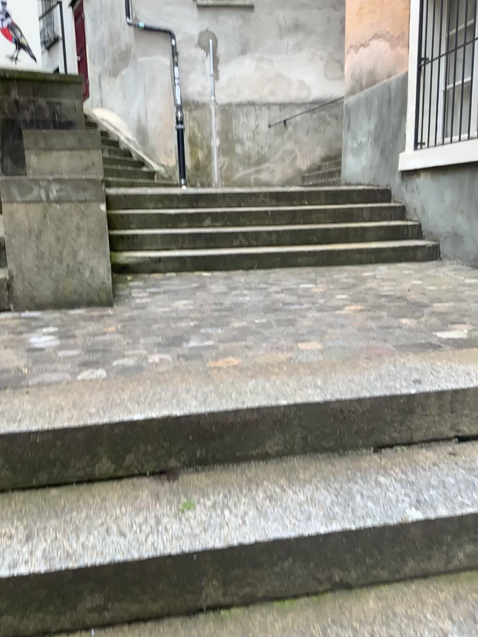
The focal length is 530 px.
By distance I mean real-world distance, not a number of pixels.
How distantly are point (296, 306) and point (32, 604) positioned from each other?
1.99 m

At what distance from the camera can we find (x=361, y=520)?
1.23 meters

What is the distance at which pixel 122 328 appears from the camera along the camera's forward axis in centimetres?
238

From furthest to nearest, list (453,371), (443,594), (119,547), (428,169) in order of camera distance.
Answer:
(428,169) → (453,371) → (443,594) → (119,547)

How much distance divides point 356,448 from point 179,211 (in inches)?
143

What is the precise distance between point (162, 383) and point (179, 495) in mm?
409

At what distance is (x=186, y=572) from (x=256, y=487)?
304mm

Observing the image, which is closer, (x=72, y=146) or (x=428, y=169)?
(x=72, y=146)

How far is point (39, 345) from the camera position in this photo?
2.11 m

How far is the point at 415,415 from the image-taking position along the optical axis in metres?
1.53

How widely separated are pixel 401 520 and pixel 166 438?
0.61 metres

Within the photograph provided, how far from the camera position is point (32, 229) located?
8.68 ft

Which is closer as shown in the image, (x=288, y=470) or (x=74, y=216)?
(x=288, y=470)

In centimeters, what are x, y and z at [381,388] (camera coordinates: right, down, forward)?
(42, 23, 157)

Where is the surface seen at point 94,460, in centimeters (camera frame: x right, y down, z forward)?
(-37, 38, 137)

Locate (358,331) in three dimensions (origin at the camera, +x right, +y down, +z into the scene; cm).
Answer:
(52, 8, 228)

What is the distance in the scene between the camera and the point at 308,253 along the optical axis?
442cm

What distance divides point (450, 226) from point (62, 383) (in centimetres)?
359

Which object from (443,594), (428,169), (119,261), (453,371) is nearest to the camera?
(443,594)

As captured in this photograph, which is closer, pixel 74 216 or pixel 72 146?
pixel 74 216

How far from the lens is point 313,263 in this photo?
4.28m

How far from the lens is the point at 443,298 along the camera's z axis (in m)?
2.93

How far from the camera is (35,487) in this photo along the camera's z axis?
1.38 metres
